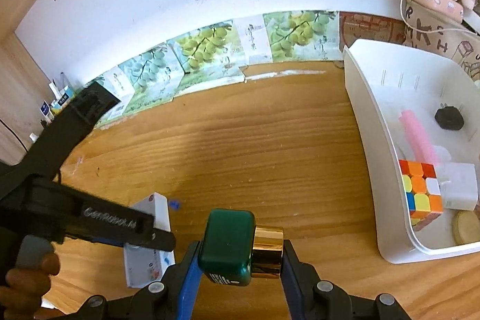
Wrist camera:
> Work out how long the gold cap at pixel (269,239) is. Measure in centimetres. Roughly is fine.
3
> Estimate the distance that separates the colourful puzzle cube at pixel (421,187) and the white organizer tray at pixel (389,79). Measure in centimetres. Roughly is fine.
25
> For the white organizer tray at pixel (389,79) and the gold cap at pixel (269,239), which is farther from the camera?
white organizer tray
